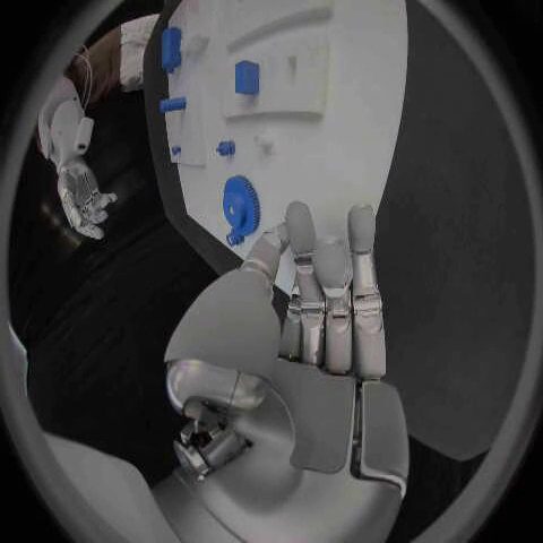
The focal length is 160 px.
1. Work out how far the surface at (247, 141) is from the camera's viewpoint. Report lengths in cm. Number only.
13.8
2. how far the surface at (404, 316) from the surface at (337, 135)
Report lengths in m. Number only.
0.140
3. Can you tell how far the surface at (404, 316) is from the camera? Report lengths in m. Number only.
0.114
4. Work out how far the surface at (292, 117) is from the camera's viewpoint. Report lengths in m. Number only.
0.100
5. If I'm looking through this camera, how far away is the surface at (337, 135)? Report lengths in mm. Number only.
89
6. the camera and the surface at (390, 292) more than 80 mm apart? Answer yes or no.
yes
